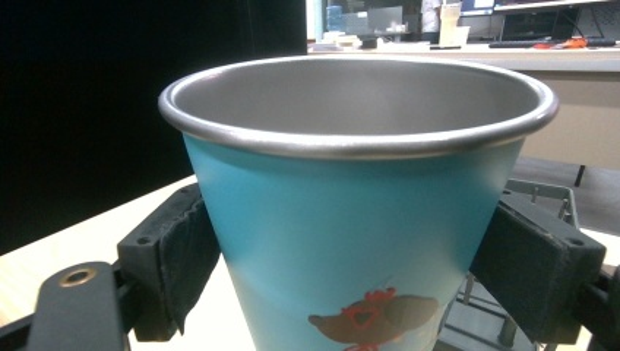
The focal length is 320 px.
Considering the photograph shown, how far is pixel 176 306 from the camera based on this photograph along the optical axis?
0.070m

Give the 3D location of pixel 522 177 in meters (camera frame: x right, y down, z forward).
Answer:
(1.299, 0.014, 1.922)

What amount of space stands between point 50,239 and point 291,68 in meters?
0.434

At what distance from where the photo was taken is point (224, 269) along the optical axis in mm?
321

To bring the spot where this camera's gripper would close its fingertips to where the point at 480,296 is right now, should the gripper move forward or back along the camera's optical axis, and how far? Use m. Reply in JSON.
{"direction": "forward", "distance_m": 0.125}

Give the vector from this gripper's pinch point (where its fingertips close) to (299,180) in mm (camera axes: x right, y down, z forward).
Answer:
(-10, -6, -65)

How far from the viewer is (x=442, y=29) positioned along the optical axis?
158.4 centimetres

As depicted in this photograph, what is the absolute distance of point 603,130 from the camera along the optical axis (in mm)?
1208

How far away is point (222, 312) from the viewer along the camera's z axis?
272 mm

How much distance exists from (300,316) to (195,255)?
30 millimetres

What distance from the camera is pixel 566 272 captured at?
63 mm

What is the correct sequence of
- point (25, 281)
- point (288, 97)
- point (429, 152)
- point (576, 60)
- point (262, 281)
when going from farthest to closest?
point (576, 60)
point (25, 281)
point (288, 97)
point (262, 281)
point (429, 152)

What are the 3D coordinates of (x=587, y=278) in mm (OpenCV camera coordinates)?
(56, 21, 64)

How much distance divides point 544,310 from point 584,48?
62.80 inches

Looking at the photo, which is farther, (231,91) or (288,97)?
(288,97)

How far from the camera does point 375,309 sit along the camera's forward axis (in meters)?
0.062

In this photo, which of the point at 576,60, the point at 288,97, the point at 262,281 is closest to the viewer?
the point at 262,281

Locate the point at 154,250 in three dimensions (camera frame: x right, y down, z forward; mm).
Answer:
(-31, 15, 63)

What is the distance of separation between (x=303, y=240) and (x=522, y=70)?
1.499 m

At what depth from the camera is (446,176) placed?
1.88 inches

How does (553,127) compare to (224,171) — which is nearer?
(224,171)

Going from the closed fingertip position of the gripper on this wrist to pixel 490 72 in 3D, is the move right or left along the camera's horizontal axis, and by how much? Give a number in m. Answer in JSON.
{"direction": "right", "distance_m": 0.038}

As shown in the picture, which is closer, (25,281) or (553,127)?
(25,281)

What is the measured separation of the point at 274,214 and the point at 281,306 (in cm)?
2.5

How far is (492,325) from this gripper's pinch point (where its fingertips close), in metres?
0.188

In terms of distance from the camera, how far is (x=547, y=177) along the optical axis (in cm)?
190.6
